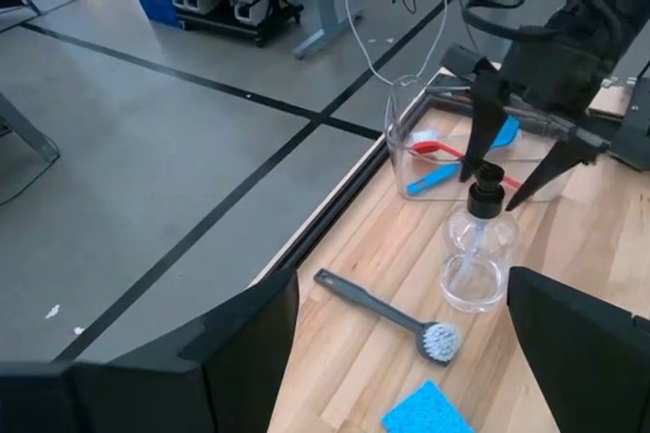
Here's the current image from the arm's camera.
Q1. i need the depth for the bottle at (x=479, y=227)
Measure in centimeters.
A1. Around 35.5 cm

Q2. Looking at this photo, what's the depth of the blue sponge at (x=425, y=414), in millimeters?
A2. Around 368 mm

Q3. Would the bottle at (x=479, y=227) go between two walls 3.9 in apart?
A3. Yes

